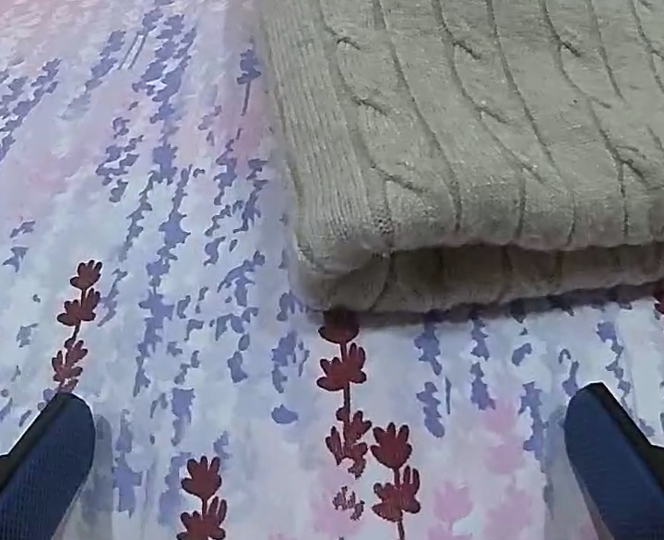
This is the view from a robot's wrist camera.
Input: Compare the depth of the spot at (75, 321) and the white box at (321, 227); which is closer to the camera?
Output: This photo doesn't show any white box.
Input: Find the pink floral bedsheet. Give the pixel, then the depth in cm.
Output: (11, 206), 15cm
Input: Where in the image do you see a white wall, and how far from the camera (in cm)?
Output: This image doesn't seem to have a white wall in it.
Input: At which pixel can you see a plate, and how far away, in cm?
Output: The camera can't see the plate from here.
